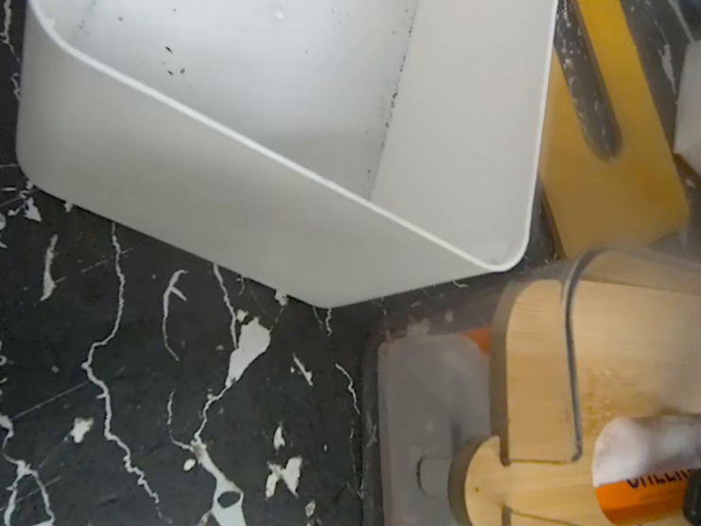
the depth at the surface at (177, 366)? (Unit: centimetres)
Depth: 21.1 cm.
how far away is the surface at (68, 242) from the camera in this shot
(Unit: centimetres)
20.1 cm.
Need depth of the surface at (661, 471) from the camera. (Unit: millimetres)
Roughly 205 mm from the viewpoint.
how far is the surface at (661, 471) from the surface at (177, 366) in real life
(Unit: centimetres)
~16.0 cm
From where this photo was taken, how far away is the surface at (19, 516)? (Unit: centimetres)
18.5 cm, roughly.
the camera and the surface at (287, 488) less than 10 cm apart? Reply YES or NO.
NO.
